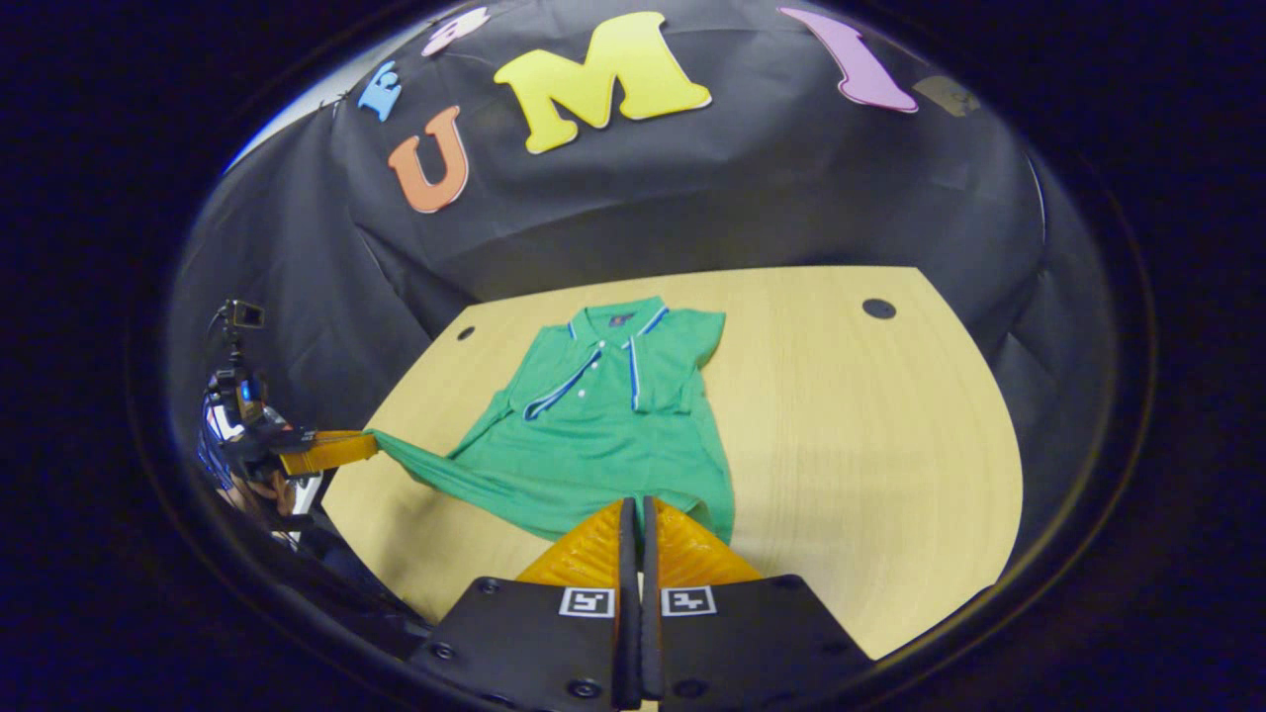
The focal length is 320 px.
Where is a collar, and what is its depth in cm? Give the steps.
Location: (648, 310)
Edge pixels: (570, 332), (662, 317)
Span in the image = sqrt((662 - 570)^2 + (332 - 317)^2) = 93 px
Actual span: about 16.7 cm
Depth = focal length * actual span / span in the image = 320 * 16.7 / 93 = 57.5 cm
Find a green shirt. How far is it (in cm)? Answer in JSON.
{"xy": [590, 436], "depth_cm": 35.9}
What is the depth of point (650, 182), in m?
0.466
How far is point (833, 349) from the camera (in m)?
0.357
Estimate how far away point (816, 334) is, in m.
0.387
